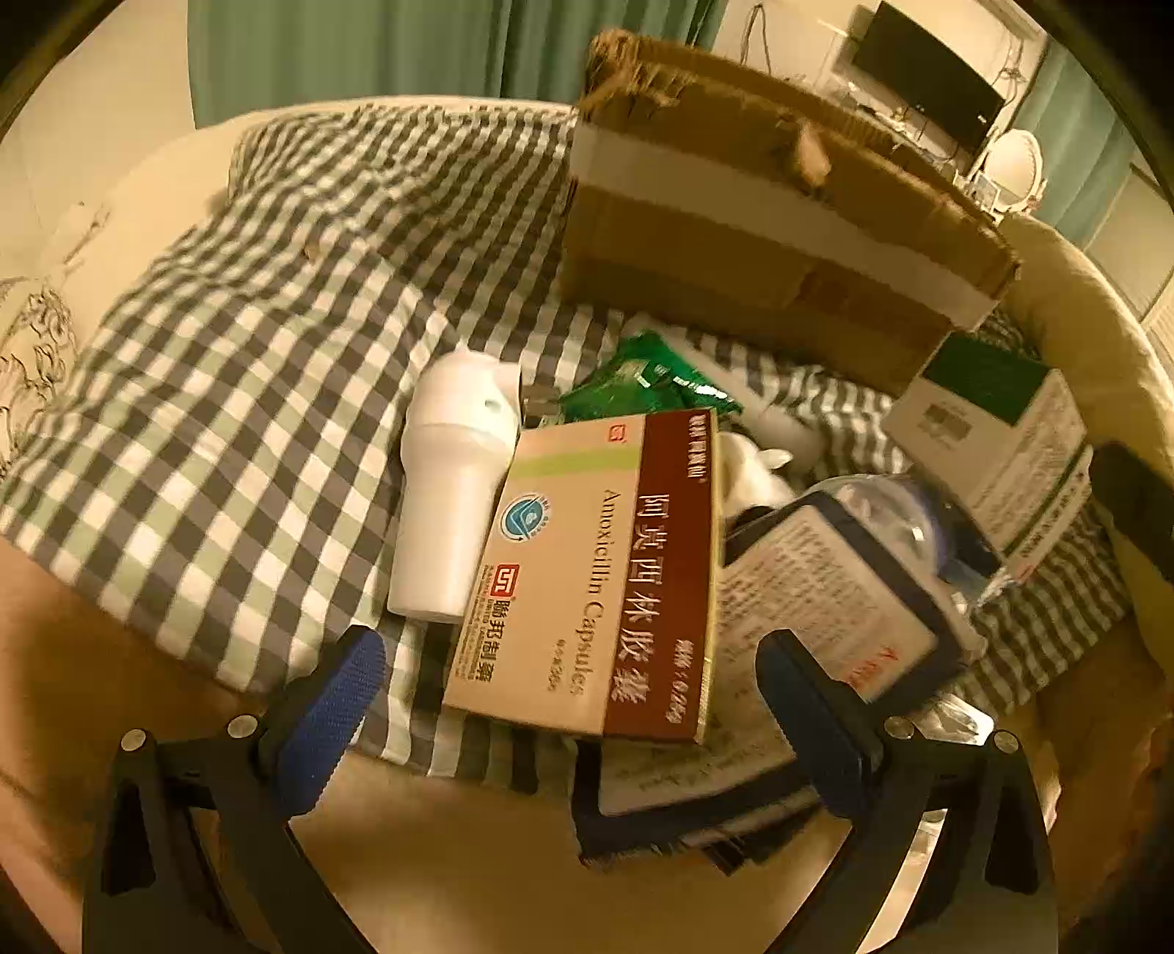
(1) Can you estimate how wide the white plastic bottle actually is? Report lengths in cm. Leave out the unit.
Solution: 3.3
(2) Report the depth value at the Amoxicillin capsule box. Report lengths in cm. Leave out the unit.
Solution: 12.1
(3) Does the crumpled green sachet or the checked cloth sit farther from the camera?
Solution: crumpled green sachet
